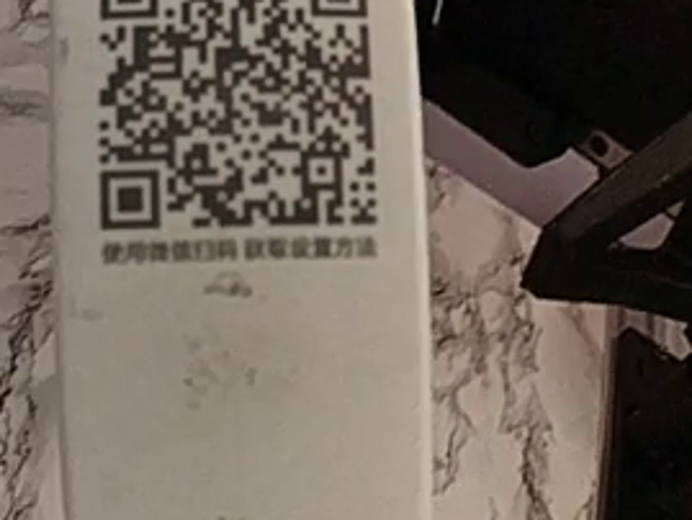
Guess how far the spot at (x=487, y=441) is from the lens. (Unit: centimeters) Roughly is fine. 49 cm
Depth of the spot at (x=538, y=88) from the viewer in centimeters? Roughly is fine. 23 cm
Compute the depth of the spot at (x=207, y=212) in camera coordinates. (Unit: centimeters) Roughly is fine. 8 cm
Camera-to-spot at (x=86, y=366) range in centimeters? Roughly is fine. 8 cm
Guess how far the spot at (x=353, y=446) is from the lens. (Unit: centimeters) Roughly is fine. 8 cm
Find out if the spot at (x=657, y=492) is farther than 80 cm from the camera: No
